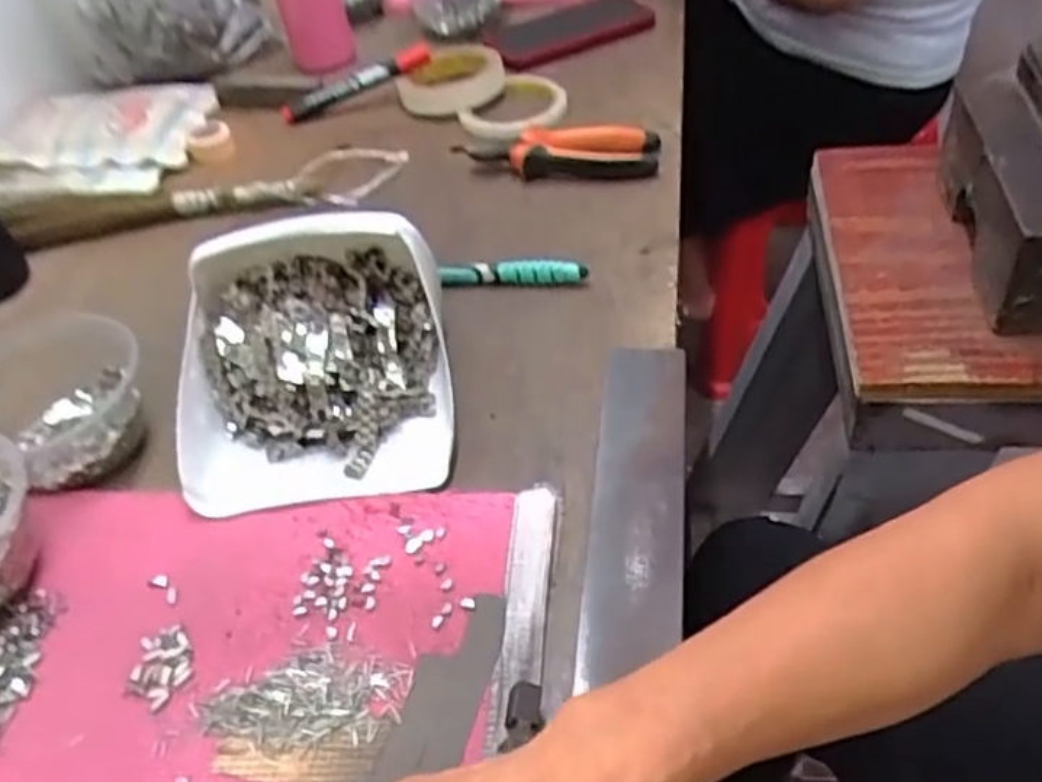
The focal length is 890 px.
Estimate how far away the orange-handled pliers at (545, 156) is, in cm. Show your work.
Edges: (453, 150), (660, 147)
Real size across the view ≈ 16.7 cm
Apparent size = √((660 - 453)² + (150 - 147)²) = 207 px
Distance from the camera = focal length × real size / apparent size = 890 × 16.7 / 207 = 71.8 cm
